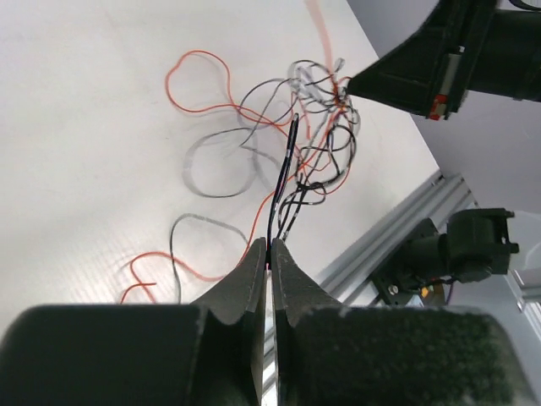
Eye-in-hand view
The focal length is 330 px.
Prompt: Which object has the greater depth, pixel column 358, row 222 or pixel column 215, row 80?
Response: Pixel column 358, row 222.

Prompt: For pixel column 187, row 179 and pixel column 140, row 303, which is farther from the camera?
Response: Pixel column 187, row 179.

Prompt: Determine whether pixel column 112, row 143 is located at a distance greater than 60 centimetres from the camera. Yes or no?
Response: No.

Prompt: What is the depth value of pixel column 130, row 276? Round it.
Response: 30 centimetres.

